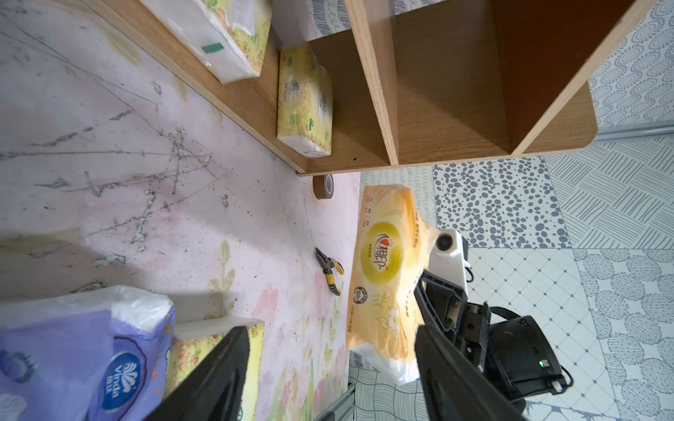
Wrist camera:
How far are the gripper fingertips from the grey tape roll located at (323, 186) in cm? ~38.8 centimeters
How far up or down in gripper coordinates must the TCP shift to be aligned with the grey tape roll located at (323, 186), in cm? down 9.4 centimeters
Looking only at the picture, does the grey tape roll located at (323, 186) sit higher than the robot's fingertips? yes
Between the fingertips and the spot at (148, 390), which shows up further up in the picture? the fingertips
